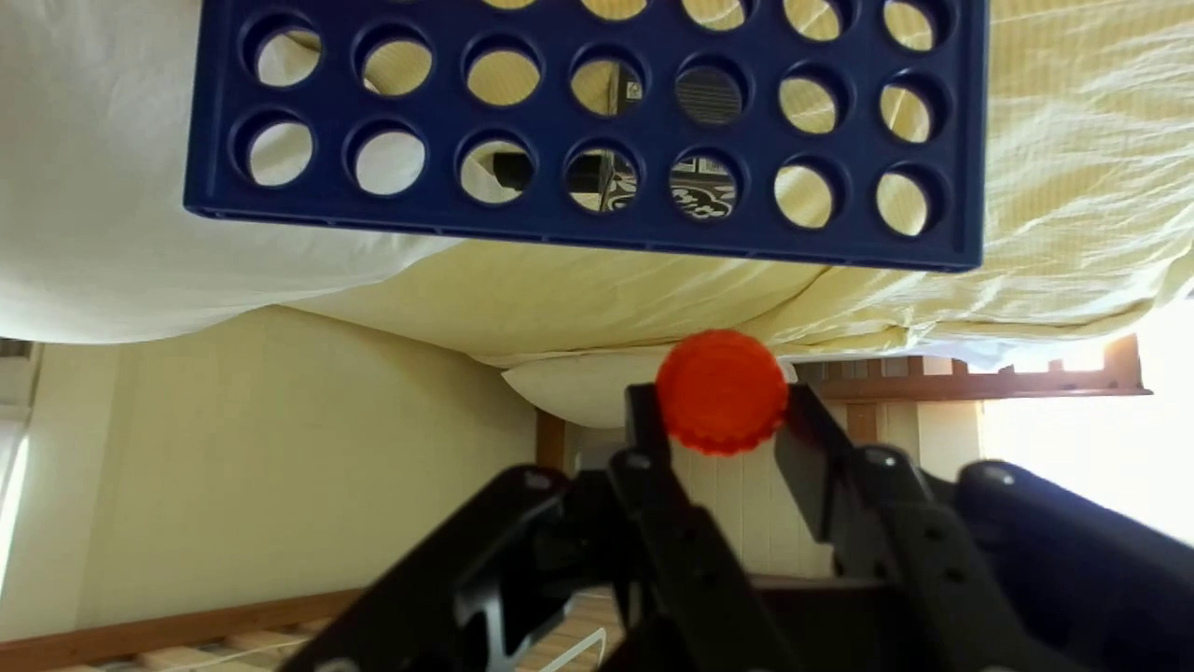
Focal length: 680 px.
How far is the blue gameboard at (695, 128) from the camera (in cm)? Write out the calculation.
True span: about 26.3 cm
Opposite edges: (191, 115), (985, 136)
Span in pixels = sqrt((985 - 191)^2 + (136 - 115)^2) = 794 px
Distance = focal length * true span / span in pixels = 680 * 26.3 / 794 = 22.5 cm
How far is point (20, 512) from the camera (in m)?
1.13
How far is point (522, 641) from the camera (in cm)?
11.2
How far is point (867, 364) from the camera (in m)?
1.68
